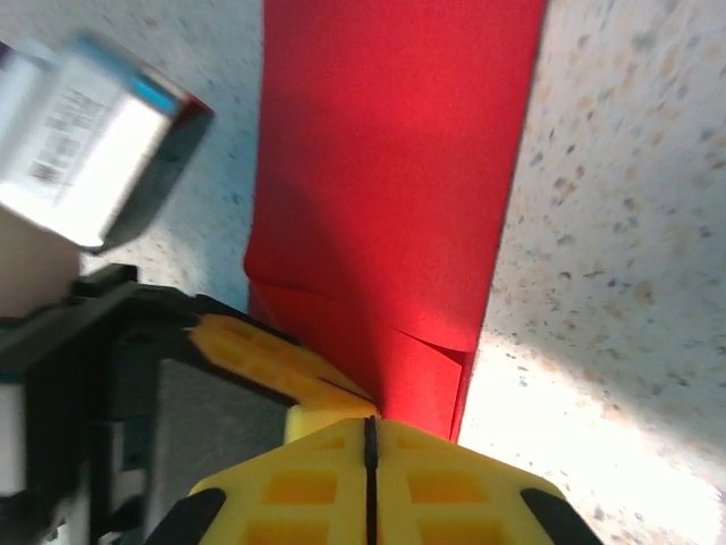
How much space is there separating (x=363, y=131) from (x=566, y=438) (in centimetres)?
10.1

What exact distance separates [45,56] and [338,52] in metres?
0.076

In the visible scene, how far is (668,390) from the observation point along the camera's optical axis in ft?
0.316

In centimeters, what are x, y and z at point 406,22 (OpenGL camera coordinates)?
(1.1, 6.9, -12.0)

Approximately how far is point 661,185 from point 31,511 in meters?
0.147

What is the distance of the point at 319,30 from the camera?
13.8 centimetres

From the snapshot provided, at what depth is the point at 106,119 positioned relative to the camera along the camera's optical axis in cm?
9.3

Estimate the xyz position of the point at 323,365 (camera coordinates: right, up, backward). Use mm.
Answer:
(-14, -30, -152)

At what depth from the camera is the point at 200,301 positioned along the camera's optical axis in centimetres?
14.6

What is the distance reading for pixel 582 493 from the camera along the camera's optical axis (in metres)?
0.111

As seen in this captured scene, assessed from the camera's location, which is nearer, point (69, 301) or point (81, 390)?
point (81, 390)

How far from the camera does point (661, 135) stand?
90 mm

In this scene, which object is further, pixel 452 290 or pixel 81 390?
pixel 452 290

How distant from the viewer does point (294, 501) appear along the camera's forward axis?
71 mm

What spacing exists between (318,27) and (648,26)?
9.1 cm

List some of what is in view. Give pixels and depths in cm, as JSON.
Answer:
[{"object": "paper", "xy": [387, 170], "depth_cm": 13.1}]

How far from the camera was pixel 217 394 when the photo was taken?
0.355 ft
